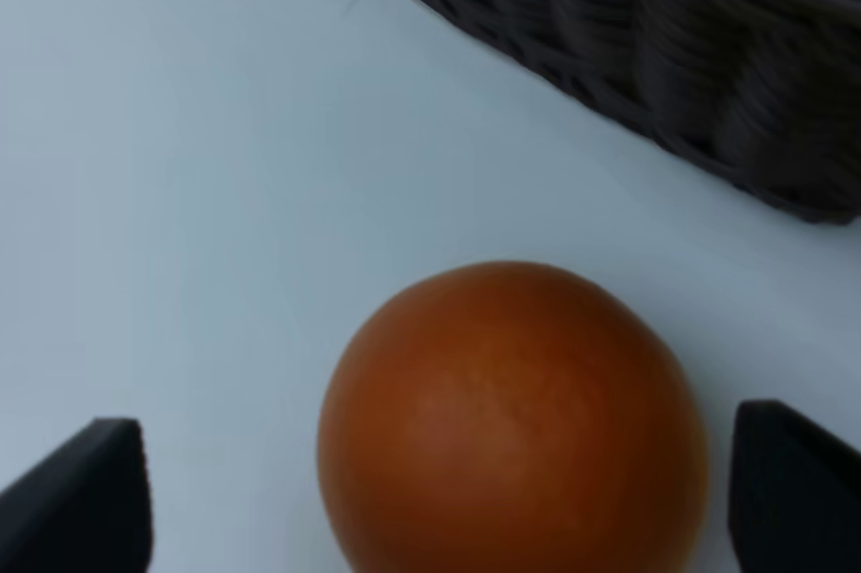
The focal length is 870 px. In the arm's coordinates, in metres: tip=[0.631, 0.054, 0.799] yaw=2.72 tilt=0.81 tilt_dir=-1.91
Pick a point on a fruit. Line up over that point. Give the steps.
Fruit: at (510, 416)
Spot straight below the gripper: (432, 461)
Gap right in the picture ≈ 0.012 m
Gap up in the picture ≈ 0.005 m
Picture right, in the arm's axes = (cos(yaw), sin(yaw)) = (cos(2.72), sin(2.72)) = (-0.912, 0.409)
Picture up, in the arm's axes = (-sin(yaw), cos(yaw)) = (-0.409, -0.912)
Move = gap right × picture right + gap up × picture up = 0.012 × (-0.912, 0.409) + 0.005 × (-0.409, -0.912) = (-0.013, 0.000) m
Goal = tip + move = (0.631, 0.054) + (-0.013, 0.000) = (0.618, 0.054) m
Distance to move = √((-0.013)² + 0.000²) = 0.013 m
Lined up already (within 0.02 m)? 0.013 < 0.02, so yes
